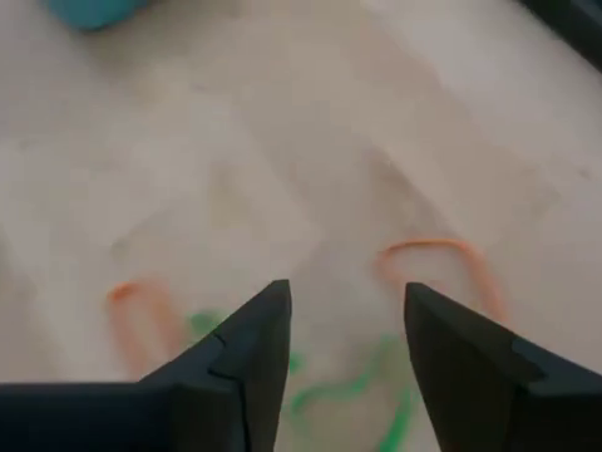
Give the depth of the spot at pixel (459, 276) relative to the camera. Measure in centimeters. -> 18.3 centimeters from the camera.
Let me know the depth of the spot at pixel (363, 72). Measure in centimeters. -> Around 21.9 centimeters.
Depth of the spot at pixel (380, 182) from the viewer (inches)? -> 7.9 inches.
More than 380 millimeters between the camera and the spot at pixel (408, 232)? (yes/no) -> no
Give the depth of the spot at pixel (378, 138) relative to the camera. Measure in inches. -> I'd estimate 8.1 inches.
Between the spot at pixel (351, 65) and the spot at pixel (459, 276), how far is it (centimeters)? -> My estimate is 12.4 centimeters.
